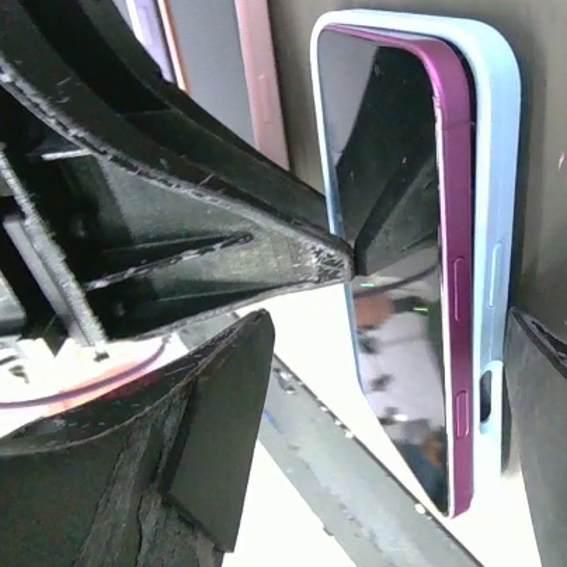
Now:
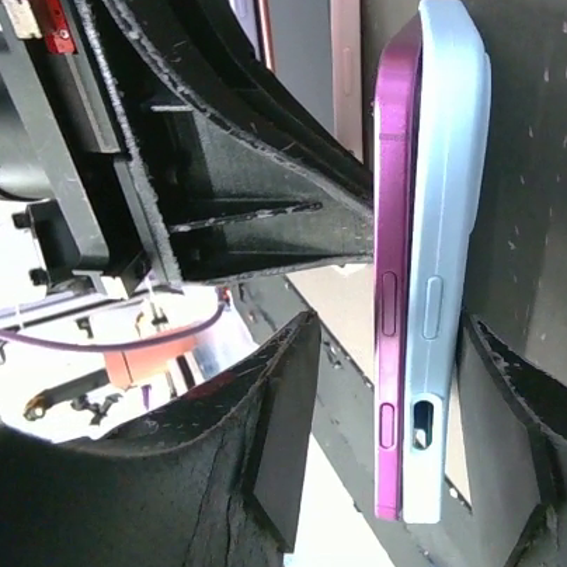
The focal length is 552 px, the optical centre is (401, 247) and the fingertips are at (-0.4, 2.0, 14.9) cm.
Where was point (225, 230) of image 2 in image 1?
[149, 278]
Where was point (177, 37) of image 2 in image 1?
[60, 74]
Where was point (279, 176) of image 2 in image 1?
[201, 212]
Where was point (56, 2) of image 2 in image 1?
out of view
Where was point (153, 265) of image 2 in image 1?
[71, 330]
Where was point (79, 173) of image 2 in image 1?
out of view
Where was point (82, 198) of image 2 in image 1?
out of view
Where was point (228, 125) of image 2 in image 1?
[134, 165]
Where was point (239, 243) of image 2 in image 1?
[166, 289]
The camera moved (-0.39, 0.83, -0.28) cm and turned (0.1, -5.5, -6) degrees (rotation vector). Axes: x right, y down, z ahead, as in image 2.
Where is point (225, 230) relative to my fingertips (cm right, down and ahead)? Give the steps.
Match in image 1: (149, 278)
Lens distortion: small
Without the rotation = (149, 278) rotated by (-0.1, 5.5, 6) degrees = (209, 255)
Shift in y = 255 - 230 = 25 px
Pixels from centre = 255 - 247 = 8 px
Depth = (focal length * move down - pixels from centre * move ahead) / shift = (552 * 0.83 - 8 * (-0.28)) / 25 = (458.16 - (-2.24)) / 25 = 460.4 / 25 = 18.4 cm
Right of the camera = (x - centre x) * depth / focal length = (225 - 401) * 18.4 / 552 = -5.9 cm
Down from the camera = (y - centre y) * depth / focal length = (230 - 247) * 18.4 / 552 = -0.6 cm
Offset = (right, down, depth) - fingertips = (-5.9, -0.6, 18.4) - (-0.4, 2.0, 14.9) = (-5.5, -2.6, 3.5) cm
Between the fingers? no
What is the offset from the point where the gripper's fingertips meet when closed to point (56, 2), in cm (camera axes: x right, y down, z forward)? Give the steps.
Match in image 1: out of view, so can't triangulate
Depth ~ 13.4 cm
Right of the camera ~ -8.5 cm
Down from the camera ~ -6.1 cm
Offset = (right, down, depth) - fingertips = (-8.5, -6.1, 13.4) - (-0.4, 2.0, 14.9) = (-8.1, -8.1, -1.5) cm
Between the fingers? no
